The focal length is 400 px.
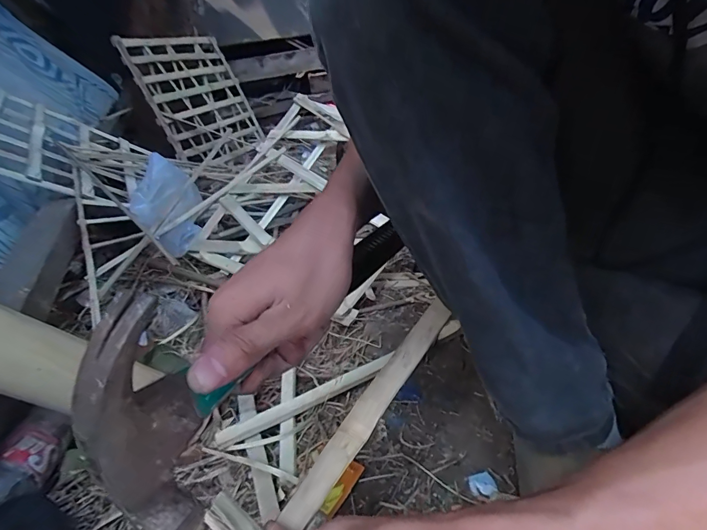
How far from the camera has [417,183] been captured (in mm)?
212

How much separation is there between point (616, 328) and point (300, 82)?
207.5cm

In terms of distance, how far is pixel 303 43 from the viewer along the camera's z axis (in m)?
2.014

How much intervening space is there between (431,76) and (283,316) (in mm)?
141

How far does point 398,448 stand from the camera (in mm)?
425

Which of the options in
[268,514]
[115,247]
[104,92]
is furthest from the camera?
[104,92]

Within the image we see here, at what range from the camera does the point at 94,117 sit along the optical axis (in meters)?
1.363

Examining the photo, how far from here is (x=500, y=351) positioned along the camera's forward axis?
0.947 feet

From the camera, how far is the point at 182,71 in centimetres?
135.2

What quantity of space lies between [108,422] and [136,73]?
1.296m

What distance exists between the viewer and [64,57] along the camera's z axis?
1459 mm

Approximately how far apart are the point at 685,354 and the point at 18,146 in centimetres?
131.1

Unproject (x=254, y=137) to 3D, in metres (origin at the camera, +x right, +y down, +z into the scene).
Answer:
(-0.399, -0.515, 1.633)

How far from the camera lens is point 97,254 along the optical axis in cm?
73.8

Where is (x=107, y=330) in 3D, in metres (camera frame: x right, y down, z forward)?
(-0.107, 0.028, 0.175)

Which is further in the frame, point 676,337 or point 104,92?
point 104,92

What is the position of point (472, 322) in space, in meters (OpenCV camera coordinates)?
(0.082, 0.040, 0.278)

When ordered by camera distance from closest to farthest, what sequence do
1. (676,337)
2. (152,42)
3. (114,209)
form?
(676,337), (114,209), (152,42)

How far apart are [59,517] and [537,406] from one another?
1.536 feet

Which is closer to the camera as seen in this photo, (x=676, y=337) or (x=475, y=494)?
(x=676, y=337)

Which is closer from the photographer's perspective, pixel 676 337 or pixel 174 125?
pixel 676 337

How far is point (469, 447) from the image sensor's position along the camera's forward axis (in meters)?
0.430

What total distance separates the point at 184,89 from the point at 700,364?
4.861 ft
